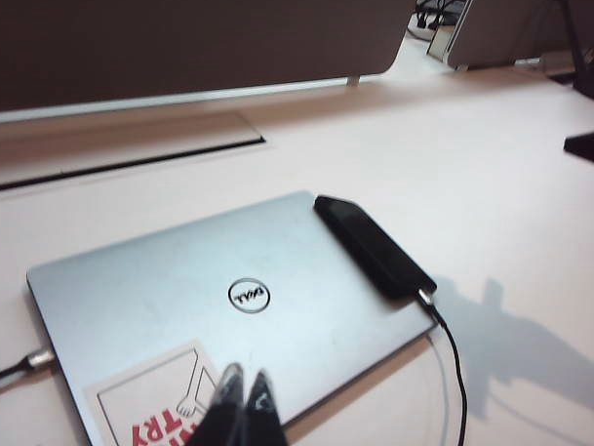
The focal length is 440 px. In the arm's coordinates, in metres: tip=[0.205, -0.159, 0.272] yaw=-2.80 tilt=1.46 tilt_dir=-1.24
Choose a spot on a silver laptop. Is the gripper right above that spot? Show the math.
Silver laptop: pixel (155, 292)
Where the gripper would land: below the picture
Gap right in the picture: about -0.079 m
Gap up in the picture: about 0.225 m
Picture right, in the arm's axes = (cos(yaw), sin(yaw)) = (cos(-2.80), sin(-2.80)) = (-0.942, -0.335)
Picture up, in the arm's axes = (-sin(yaw), cos(yaw)) = (0.335, -0.942)
Move = gap right * picture right + gap up * picture up = -0.079 * (-0.942, -0.335) + 0.225 * (0.335, -0.942) = (0.150, -0.185) m
New position = tip + move = (0.205, -0.159) + (0.150, -0.185) = (0.355, -0.344) m
Distance to move = sqrt(0.150^2 + (-0.185)^2) = 0.238 m
Lined up (within 0.02 m)? 0.238 >= 0.02, so no
